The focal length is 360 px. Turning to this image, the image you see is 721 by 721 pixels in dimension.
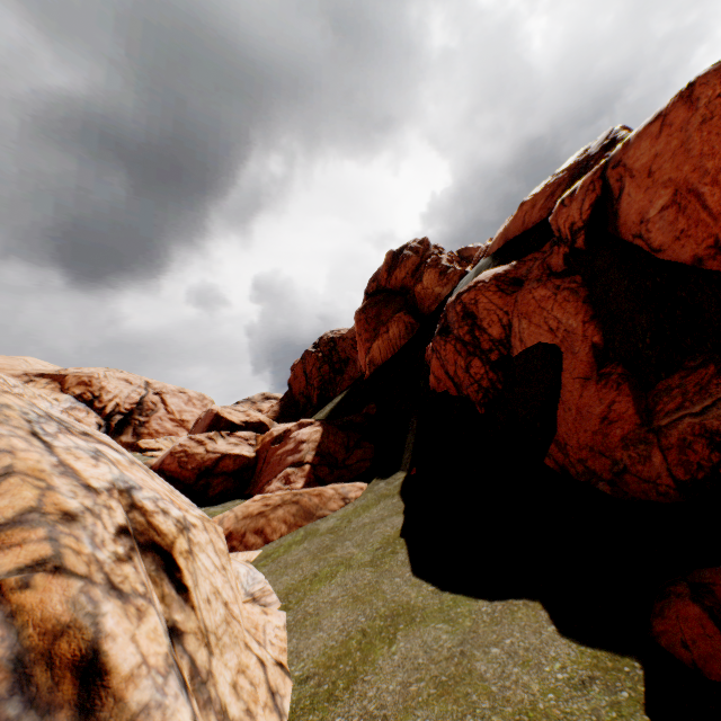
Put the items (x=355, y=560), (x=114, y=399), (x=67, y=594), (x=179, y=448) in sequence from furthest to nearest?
(x=114, y=399)
(x=179, y=448)
(x=355, y=560)
(x=67, y=594)

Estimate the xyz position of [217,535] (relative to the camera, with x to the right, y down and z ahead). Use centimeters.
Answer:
(-289, 355, 731)

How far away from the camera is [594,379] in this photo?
916cm

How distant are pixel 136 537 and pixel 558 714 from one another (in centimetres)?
585

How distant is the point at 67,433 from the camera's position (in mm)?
5434

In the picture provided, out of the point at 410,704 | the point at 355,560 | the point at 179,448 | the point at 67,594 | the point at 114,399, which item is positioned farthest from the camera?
the point at 114,399

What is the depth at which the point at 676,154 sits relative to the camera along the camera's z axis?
7.96 meters

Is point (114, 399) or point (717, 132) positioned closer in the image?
point (717, 132)

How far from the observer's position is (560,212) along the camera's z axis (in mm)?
11406

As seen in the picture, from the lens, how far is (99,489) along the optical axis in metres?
4.66

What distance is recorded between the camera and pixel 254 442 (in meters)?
25.2

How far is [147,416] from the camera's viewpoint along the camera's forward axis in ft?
212

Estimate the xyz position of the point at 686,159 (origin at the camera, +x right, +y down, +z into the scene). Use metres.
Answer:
(6.97, -4.30, 7.71)

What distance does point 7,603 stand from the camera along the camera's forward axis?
281 centimetres

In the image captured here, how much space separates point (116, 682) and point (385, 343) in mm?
27295

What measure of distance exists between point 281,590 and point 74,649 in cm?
724

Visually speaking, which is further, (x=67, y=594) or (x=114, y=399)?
(x=114, y=399)

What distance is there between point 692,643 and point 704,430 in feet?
13.0

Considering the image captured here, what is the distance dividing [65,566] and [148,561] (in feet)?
5.50

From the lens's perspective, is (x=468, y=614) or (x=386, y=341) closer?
(x=468, y=614)

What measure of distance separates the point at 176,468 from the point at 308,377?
29.0 metres

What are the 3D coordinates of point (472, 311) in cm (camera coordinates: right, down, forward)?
(428, -187, 1377)

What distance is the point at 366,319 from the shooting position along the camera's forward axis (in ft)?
103
